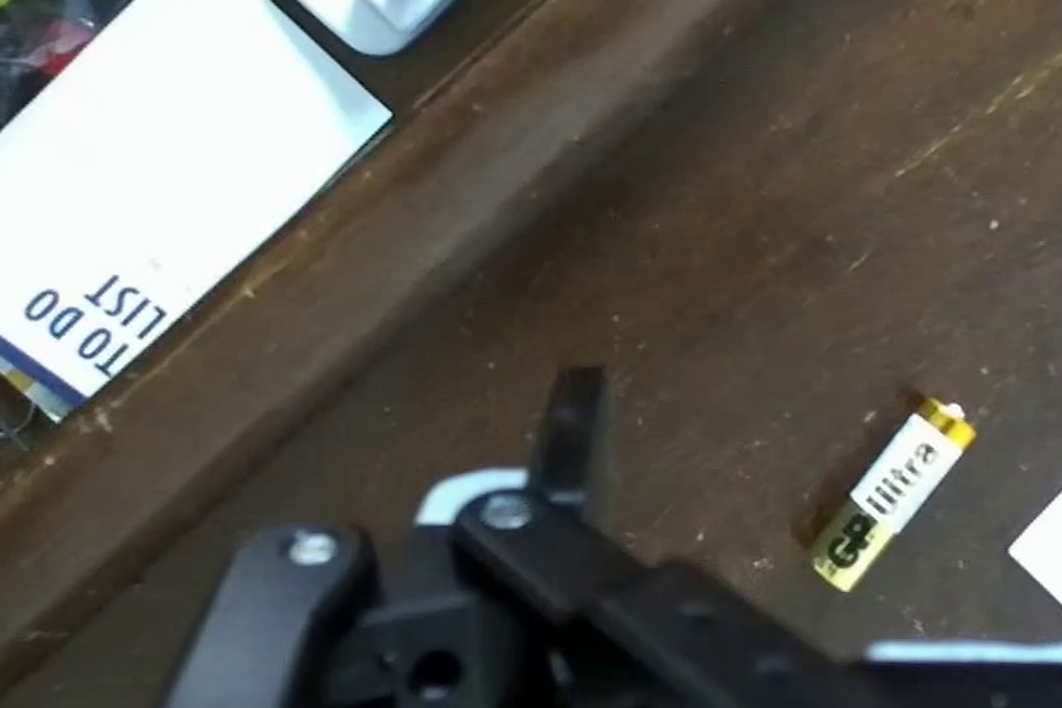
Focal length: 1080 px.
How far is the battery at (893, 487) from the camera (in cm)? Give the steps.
Real size ≈ 5.3 cm
Edges: (822, 577), (957, 407)
Size in pixels = sqrt((957 - 822)^2 + (577 - 407)^2) = 217 px
Distance = focal length * real size / size in pixels = 1080 * 5.3 / 217 = 26.4 cm
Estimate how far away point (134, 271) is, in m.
0.318
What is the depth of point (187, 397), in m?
0.208
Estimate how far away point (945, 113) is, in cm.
25.4
